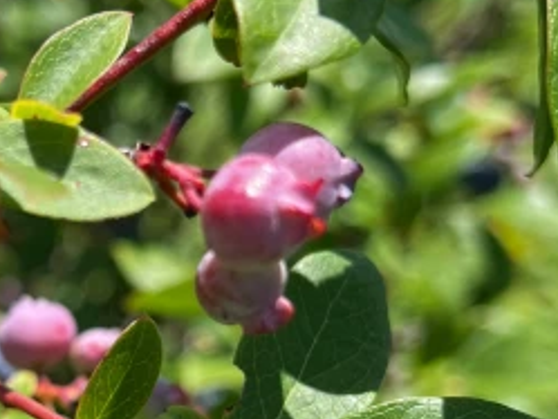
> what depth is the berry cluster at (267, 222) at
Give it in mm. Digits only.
161
